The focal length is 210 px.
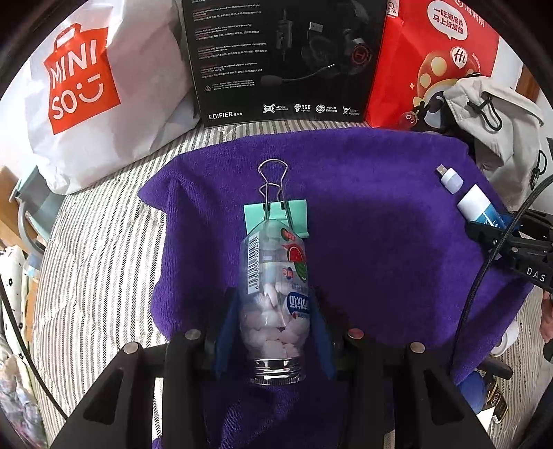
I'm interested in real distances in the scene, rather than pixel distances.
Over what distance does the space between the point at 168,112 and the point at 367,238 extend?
0.757 feet

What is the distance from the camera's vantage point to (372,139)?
169 millimetres

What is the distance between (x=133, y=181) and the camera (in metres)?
0.19

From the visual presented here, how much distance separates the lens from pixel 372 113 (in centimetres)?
22.2

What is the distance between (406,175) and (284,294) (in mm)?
184

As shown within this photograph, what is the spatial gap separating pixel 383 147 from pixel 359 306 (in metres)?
0.15

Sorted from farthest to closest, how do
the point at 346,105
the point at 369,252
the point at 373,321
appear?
the point at 346,105
the point at 369,252
the point at 373,321

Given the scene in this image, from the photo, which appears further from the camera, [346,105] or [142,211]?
[346,105]

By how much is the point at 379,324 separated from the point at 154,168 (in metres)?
0.25

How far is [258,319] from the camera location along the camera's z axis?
0.298 ft

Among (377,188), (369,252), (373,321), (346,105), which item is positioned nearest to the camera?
(373,321)

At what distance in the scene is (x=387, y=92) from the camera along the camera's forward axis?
18.7 centimetres

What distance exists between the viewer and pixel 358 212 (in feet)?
0.52

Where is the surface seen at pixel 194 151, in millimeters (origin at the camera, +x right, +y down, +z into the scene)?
(-62, -69, 148)

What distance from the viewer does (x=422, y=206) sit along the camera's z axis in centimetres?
16.3

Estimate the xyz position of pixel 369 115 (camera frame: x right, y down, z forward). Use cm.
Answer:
(12.9, -16.6, 22.9)

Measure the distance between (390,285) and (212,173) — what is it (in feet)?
0.50

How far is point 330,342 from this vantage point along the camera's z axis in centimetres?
7.1

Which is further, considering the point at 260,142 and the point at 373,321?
the point at 260,142

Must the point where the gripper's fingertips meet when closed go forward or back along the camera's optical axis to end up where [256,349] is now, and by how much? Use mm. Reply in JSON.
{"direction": "back", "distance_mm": 44}

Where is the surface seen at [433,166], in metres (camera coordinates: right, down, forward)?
(0.190, -0.086, 0.187)

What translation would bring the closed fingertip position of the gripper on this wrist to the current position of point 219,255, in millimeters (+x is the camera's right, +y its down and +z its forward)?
(-36, -24, 8)

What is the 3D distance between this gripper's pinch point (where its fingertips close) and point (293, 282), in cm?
3.6

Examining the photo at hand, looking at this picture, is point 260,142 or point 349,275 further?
point 260,142

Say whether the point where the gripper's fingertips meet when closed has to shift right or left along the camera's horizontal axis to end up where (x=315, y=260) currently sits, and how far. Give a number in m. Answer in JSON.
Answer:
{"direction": "right", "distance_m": 0.028}

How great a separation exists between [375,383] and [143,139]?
0.26 meters

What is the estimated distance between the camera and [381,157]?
18.0 cm
